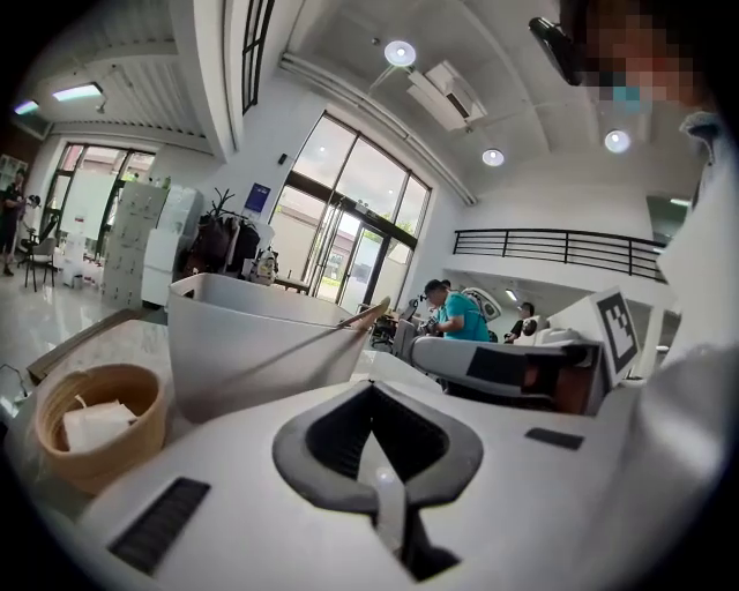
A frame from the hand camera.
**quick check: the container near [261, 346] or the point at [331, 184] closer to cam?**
the container near [261, 346]

